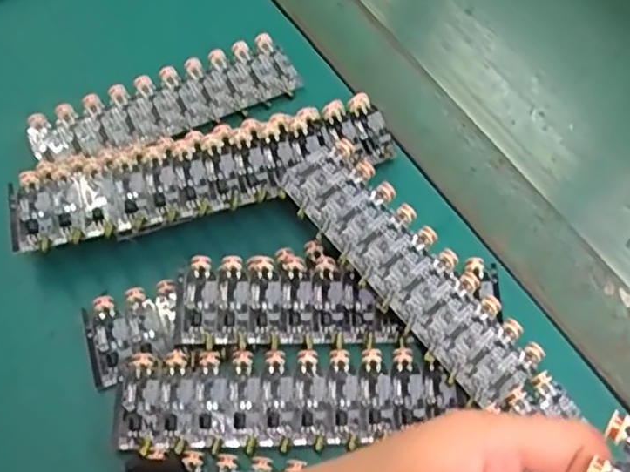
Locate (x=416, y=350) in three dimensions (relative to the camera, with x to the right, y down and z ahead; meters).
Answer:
(0.050, 0.057, 0.335)

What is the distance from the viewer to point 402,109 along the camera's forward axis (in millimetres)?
403

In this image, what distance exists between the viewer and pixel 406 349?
334 millimetres

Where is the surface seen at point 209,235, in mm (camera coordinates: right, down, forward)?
(-57, 0, 370)

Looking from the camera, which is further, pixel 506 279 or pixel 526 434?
pixel 506 279

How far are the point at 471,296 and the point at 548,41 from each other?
1.971 ft

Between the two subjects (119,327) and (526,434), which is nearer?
(526,434)

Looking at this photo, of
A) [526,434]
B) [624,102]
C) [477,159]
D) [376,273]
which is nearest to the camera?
[526,434]

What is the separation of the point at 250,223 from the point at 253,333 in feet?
0.23

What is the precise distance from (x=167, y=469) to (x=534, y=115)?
1.024 feet

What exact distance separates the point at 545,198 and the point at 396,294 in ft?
0.40

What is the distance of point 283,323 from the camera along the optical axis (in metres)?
0.34

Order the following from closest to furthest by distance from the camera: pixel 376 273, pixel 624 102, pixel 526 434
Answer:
pixel 526 434 < pixel 376 273 < pixel 624 102

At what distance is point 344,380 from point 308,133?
13.3 centimetres

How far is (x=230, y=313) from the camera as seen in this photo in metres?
0.34

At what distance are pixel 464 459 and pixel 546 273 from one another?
0.18 metres

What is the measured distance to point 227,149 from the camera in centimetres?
36.5

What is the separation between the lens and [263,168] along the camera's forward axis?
358 mm

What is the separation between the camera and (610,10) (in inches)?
31.16

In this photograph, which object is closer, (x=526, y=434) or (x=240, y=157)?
(x=526, y=434)

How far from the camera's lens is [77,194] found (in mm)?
352

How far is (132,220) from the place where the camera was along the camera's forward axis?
1.137 ft

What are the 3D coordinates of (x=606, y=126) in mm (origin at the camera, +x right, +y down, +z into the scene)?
(377, -142, 867)
